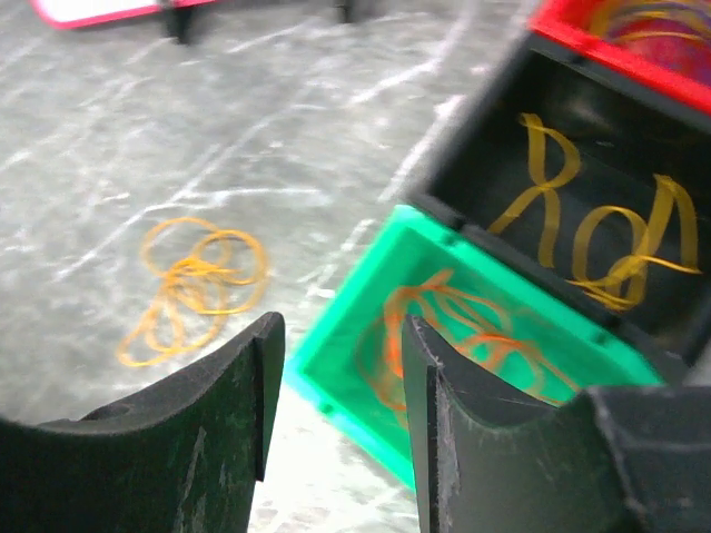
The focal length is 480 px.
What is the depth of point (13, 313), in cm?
41.8
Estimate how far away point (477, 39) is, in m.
0.361
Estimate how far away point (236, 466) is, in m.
0.093
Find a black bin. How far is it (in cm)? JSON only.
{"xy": [639, 138], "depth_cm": 27.6}
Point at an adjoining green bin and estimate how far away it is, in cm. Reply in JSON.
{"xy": [334, 394], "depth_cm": 27.3}
